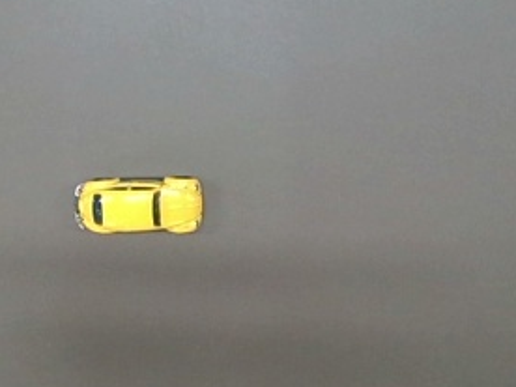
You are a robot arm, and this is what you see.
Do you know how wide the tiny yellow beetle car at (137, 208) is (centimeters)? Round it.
4
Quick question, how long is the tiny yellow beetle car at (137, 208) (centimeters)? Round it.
11
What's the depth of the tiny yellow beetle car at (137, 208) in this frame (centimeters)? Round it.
60
